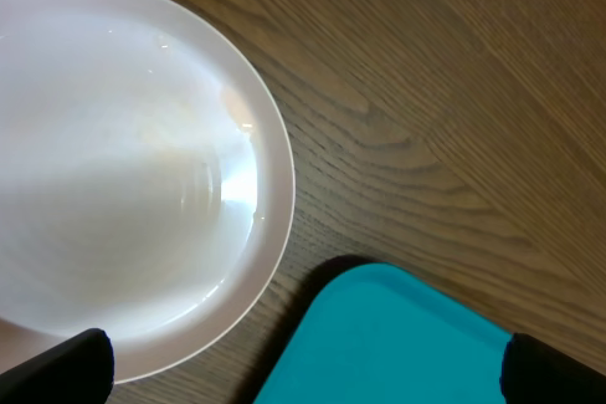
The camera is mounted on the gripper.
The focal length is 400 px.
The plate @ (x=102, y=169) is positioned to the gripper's left.
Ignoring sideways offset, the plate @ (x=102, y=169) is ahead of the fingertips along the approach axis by 12.4 centimetres.
